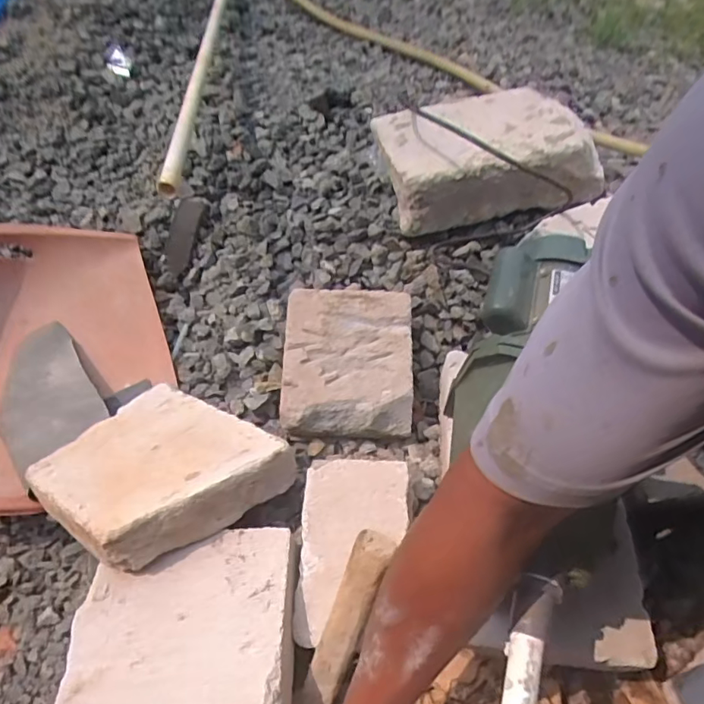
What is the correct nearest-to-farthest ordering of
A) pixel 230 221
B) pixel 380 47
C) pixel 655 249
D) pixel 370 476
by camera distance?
pixel 655 249 < pixel 370 476 < pixel 230 221 < pixel 380 47

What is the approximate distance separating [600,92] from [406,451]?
0.89 meters

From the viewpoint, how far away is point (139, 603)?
20.29 inches

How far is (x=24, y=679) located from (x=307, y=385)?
0.45 meters

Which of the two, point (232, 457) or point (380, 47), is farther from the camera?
point (380, 47)

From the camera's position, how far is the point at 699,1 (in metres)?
1.42

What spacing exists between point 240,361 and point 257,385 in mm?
74

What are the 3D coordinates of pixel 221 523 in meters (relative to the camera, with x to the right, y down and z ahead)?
(-0.142, 0.187, 0.553)

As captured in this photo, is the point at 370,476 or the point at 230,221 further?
the point at 230,221

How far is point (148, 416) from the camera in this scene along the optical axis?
622mm

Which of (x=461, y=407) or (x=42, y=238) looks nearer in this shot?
(x=461, y=407)

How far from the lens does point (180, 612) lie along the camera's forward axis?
19.94 inches

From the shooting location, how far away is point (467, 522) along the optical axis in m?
0.30

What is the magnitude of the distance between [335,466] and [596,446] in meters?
0.36

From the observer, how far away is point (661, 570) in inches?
23.51

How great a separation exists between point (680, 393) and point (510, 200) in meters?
0.54

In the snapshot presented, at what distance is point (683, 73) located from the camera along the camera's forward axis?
46.03 inches

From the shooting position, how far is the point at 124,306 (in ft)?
2.48

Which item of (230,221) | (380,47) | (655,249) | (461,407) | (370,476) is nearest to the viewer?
(655,249)

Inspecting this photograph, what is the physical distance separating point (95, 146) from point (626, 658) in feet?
3.35

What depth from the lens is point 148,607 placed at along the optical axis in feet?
1.68

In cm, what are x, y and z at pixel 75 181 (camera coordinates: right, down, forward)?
(-47.6, -29.3, 87.1)

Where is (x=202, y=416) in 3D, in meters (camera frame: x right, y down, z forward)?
(-0.179, 0.078, 0.608)
